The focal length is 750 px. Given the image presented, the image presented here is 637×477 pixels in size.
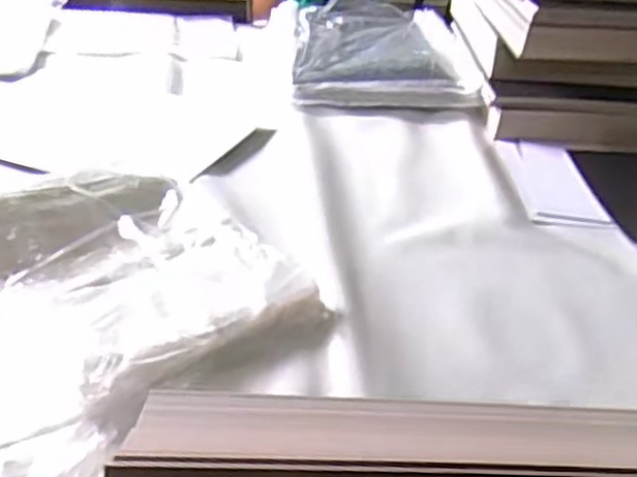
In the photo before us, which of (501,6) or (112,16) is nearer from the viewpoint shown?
(501,6)

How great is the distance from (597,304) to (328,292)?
9.86 inches

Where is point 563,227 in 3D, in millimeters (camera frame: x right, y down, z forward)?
(264, -12, 799)

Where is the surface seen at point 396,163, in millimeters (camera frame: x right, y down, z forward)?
(94, -90, 897)

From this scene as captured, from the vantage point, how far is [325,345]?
1.999 feet

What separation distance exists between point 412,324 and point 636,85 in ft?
2.000

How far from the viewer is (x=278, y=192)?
81.8 cm

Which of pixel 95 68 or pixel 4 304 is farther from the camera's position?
pixel 95 68

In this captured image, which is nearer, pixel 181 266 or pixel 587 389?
pixel 587 389

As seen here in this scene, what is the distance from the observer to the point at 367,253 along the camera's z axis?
724mm

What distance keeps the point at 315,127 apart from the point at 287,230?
10.22 inches

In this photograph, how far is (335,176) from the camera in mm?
861

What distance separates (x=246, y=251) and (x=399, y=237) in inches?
6.52

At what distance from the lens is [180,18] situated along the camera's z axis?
1324 mm

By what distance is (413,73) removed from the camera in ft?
3.357

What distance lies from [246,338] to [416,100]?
1.752 ft

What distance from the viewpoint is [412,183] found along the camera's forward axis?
2.815ft

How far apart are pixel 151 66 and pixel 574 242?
0.680 metres

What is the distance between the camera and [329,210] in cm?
79.3

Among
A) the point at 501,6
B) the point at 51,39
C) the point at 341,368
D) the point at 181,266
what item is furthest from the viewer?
the point at 51,39

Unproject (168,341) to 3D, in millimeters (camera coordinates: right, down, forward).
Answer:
(-114, 78, 566)

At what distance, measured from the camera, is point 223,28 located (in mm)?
1301

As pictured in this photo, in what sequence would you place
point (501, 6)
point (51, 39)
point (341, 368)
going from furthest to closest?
point (51, 39) > point (501, 6) > point (341, 368)
